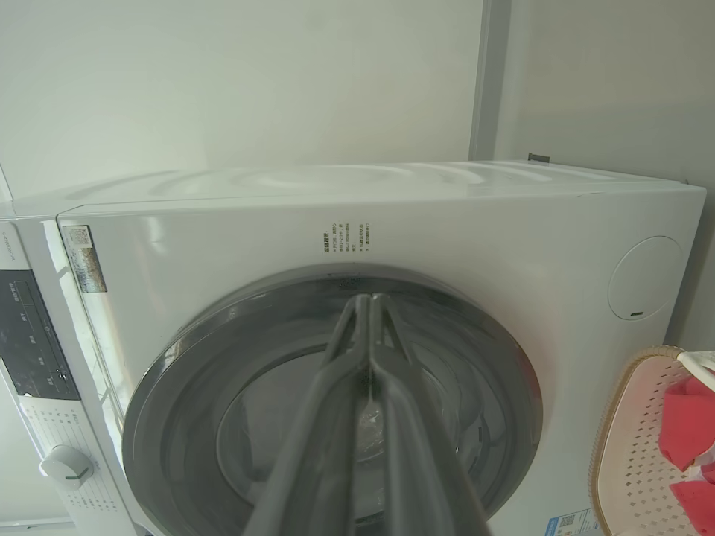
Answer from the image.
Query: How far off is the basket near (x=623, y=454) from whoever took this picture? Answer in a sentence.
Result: The depth is 433 mm.
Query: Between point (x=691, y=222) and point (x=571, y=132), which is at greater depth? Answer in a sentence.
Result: Point (x=571, y=132) is farther.
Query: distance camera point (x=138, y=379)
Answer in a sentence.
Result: Point (x=138, y=379) sits about 421 mm away.
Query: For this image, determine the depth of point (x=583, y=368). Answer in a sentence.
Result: Its depth is about 460 mm.
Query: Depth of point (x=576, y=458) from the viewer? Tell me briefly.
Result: Approximately 512 mm.
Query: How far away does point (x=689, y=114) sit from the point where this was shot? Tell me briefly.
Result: About 440 mm.
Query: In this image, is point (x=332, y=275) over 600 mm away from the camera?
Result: nope
